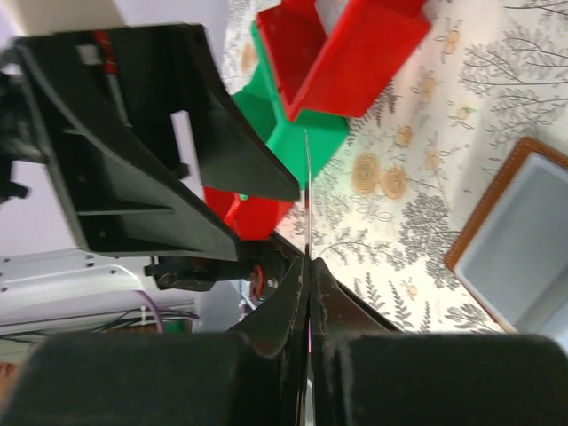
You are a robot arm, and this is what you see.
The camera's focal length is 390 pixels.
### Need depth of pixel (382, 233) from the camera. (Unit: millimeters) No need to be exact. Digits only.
336

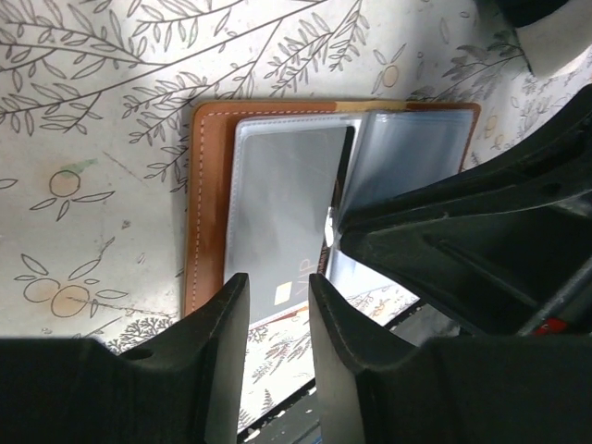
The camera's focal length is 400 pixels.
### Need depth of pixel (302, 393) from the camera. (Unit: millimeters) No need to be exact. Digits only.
250

